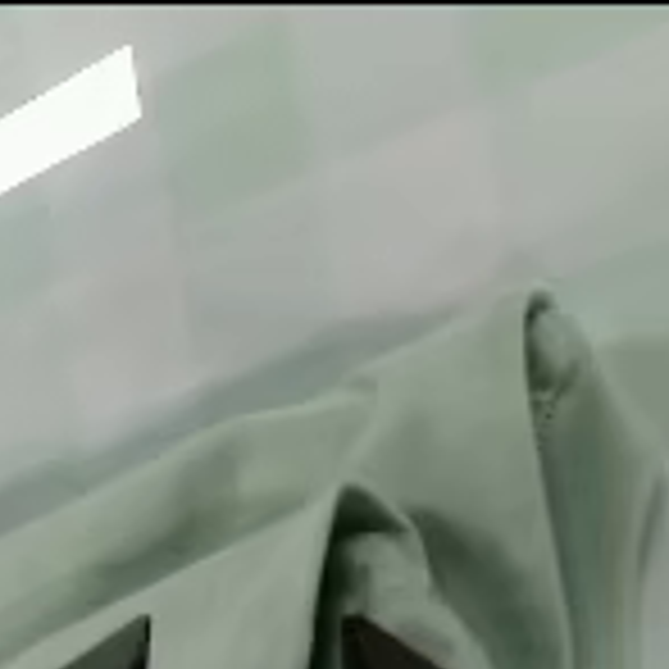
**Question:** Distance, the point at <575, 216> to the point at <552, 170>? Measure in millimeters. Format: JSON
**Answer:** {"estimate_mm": 11}

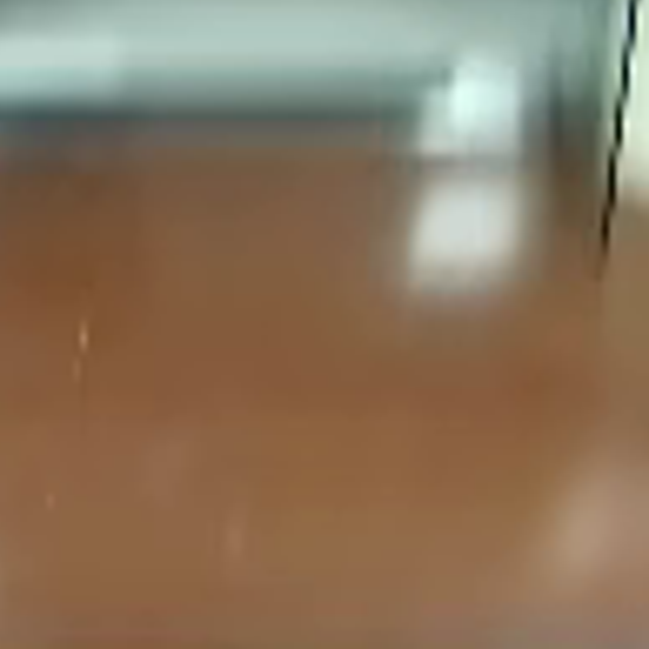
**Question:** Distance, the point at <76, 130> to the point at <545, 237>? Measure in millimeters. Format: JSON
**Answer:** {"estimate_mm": 331}

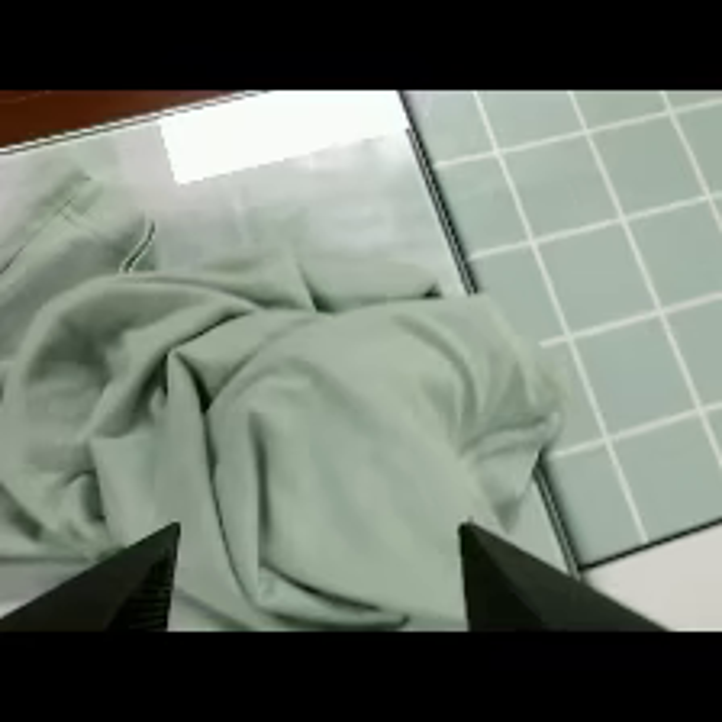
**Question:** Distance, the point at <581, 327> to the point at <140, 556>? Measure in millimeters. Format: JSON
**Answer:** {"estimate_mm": 288}

